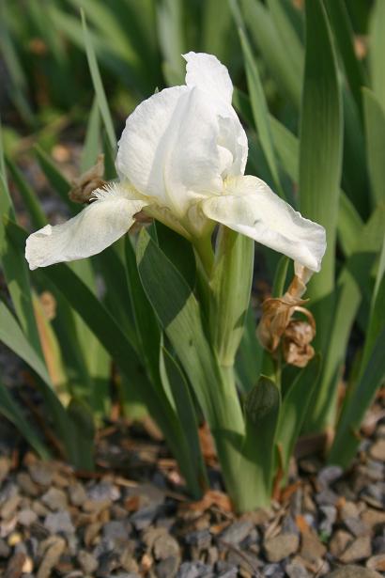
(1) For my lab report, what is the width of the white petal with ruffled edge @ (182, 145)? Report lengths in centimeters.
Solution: The width of the white petal with ruffled edge @ (182, 145) is 3.4 cm.
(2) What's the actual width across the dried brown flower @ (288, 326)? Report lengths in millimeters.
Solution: A grasp on the dried brown flower @ (288, 326) requires a jaw opening of about 15 mm.
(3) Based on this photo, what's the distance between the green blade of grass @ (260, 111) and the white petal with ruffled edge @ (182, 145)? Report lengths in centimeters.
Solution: The distance of the green blade of grass @ (260, 111) from the white petal with ruffled edge @ (182, 145) is about 7.8 cm.
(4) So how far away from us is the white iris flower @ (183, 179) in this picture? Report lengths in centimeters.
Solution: The distance from the camera to the white iris flower @ (183, 179) is 26.9 cm.
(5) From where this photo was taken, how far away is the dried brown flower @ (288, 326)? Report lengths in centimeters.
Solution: From the lens, the dried brown flower @ (288, 326) is about 31.2 cm away.
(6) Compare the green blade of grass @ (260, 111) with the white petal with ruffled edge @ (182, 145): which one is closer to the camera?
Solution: Weighing the green blade of grass @ (260, 111) against the white petal with ruffled edge @ (182, 145) for camera distance, the nearer is the white petal with ruffled edge.
